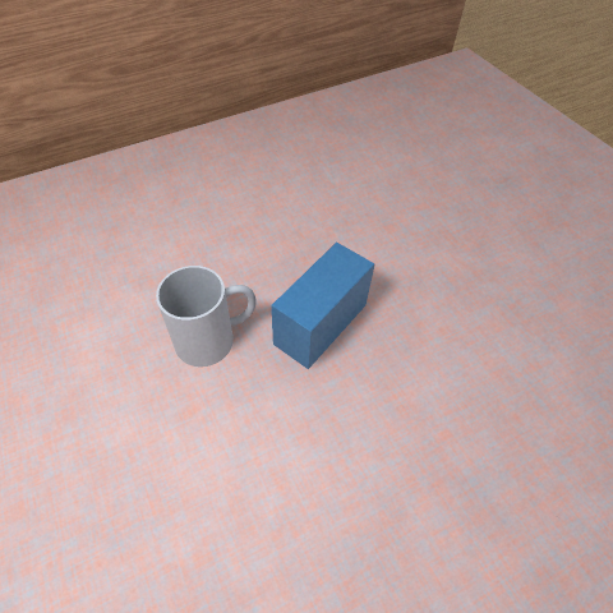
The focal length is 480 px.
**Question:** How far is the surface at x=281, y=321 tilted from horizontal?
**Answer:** 89°

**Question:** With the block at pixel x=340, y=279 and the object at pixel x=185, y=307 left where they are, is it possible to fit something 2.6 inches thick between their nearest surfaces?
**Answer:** no

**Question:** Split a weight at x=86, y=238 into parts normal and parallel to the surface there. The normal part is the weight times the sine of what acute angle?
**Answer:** 90°

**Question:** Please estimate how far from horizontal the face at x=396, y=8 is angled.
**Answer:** 90°

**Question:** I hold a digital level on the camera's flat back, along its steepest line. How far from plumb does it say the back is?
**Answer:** 54°

